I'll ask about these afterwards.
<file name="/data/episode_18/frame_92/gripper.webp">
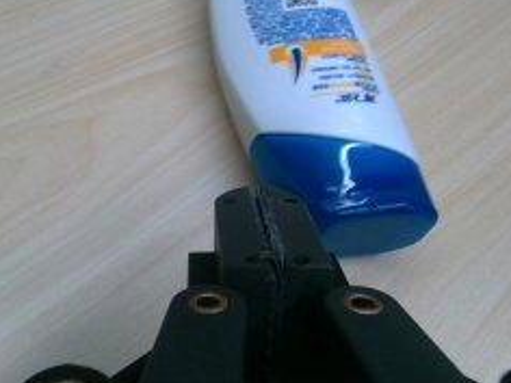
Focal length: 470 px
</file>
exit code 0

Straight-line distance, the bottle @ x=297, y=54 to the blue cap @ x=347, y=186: 5.5 centimeters.
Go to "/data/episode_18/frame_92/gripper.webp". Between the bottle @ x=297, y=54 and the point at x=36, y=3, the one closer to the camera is the bottle @ x=297, y=54.
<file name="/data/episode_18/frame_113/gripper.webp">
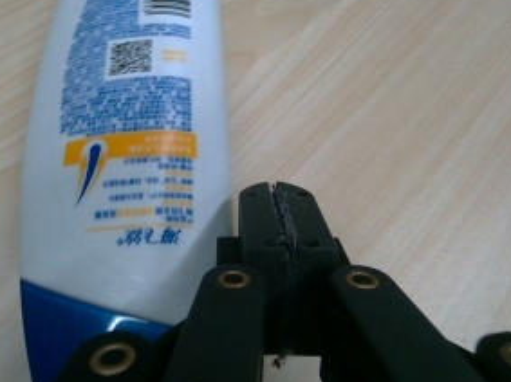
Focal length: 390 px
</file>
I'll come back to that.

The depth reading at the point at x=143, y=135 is 10.8 centimeters.
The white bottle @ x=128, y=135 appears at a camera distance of 10.8 centimeters.
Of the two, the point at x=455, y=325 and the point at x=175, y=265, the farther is the point at x=455, y=325.
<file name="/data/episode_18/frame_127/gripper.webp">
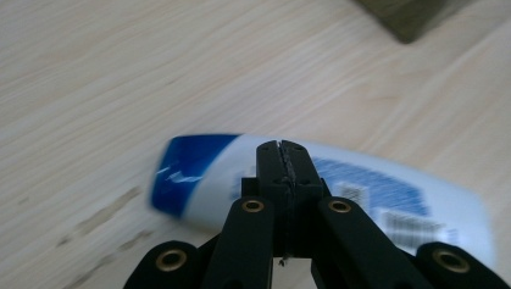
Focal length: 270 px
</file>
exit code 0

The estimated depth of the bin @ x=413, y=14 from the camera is 19.4 centimeters.
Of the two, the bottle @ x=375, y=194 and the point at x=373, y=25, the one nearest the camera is the bottle @ x=375, y=194.
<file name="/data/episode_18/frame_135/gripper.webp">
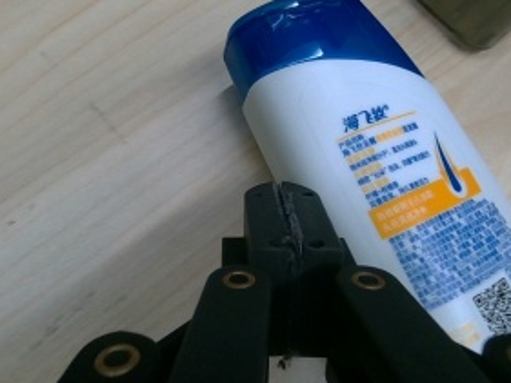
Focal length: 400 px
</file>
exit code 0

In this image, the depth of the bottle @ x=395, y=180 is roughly 10.6 centimeters.
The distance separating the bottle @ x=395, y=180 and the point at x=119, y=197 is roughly 8.1 centimeters.
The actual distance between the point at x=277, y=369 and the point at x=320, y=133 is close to 6.6 centimeters.
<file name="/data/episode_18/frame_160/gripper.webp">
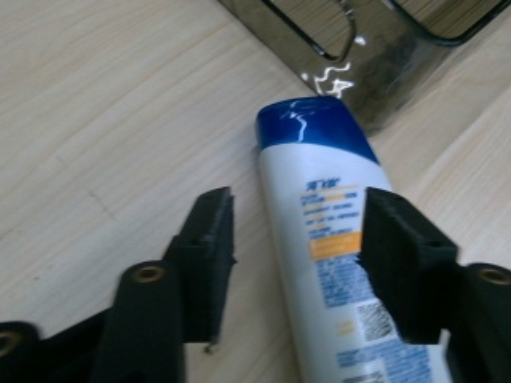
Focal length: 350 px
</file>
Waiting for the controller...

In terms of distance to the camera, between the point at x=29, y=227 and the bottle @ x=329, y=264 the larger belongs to the point at x=29, y=227.
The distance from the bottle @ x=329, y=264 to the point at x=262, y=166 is 5.2 centimeters.
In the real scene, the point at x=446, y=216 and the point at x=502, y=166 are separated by 4.8 centimeters, point to point.
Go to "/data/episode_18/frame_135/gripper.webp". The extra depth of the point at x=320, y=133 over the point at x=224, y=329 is 5.1 centimeters.
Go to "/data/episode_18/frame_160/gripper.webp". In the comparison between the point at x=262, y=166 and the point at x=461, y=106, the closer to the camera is the point at x=262, y=166.
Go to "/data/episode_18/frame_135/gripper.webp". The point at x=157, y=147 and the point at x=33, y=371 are 7.3 centimeters apart.
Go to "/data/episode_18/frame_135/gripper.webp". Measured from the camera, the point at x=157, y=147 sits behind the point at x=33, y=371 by 2.2 centimeters.
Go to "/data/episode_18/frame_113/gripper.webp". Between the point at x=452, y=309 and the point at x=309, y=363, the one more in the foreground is the point at x=309, y=363.
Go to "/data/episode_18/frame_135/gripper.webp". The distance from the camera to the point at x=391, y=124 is 10.9 centimeters.
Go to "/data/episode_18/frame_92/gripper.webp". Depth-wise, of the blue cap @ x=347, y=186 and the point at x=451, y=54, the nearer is the blue cap @ x=347, y=186.
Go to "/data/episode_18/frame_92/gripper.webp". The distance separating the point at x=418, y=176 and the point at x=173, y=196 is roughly 8.2 centimeters.
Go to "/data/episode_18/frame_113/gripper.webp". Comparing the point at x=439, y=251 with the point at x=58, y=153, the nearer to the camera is the point at x=58, y=153.
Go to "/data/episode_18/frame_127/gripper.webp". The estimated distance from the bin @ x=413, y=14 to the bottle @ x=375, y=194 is 15.1 centimeters.
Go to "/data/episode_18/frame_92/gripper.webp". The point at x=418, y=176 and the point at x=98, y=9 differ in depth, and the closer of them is the point at x=418, y=176.
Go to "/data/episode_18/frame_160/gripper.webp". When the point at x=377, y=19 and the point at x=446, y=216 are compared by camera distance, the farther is the point at x=446, y=216.
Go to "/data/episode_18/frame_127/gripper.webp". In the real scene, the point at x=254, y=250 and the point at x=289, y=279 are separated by 10.3 centimeters, point to point.
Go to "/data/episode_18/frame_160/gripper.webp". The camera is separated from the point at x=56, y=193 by 16.9 centimeters.
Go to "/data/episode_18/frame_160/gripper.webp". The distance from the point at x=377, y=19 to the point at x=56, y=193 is 16.0 centimeters.
